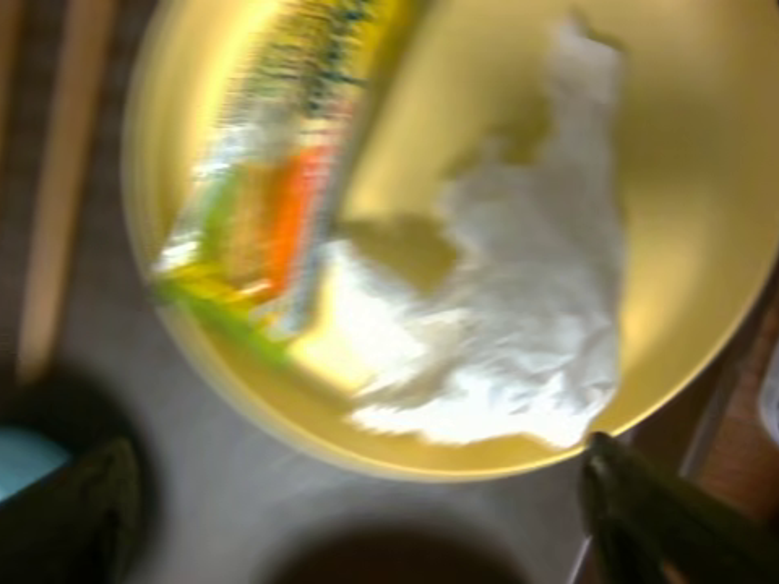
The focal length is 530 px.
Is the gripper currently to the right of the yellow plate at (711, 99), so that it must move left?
no

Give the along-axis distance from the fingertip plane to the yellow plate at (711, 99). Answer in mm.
around 76 mm

